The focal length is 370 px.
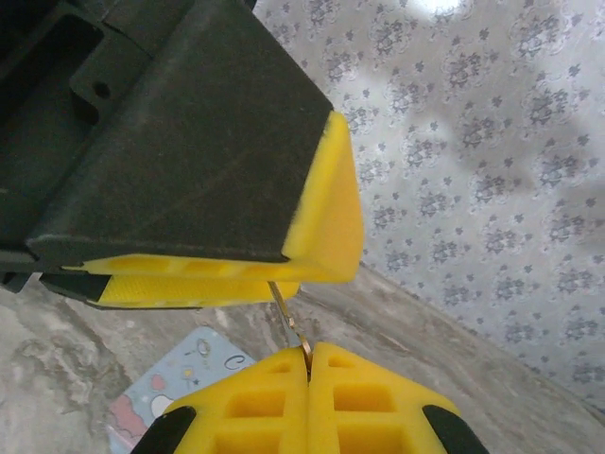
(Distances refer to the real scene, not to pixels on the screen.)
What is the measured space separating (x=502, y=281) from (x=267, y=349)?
362mm

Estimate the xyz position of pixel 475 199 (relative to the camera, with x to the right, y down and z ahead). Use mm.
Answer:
(242, -39, 522)

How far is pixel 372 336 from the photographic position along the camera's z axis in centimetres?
54.2

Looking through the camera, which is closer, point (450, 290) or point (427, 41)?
point (427, 41)

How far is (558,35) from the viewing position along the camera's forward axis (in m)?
0.41

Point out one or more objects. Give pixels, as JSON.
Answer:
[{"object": "key", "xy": [286, 317]}]

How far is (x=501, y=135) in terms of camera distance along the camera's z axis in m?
0.47

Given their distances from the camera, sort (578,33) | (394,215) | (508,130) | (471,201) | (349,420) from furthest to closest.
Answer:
1. (394,215)
2. (471,201)
3. (508,130)
4. (578,33)
5. (349,420)

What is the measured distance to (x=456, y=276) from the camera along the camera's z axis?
58.2 centimetres

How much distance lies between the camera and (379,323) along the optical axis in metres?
0.56

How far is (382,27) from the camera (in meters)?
0.49

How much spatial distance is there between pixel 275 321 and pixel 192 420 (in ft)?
1.56

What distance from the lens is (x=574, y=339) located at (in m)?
0.54

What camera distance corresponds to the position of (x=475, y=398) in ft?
1.67

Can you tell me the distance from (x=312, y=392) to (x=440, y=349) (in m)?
0.55

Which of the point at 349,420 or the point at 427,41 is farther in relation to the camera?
the point at 427,41

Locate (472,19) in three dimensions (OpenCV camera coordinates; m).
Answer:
(0.202, -0.249, 0.439)

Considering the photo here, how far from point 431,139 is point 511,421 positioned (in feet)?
1.31
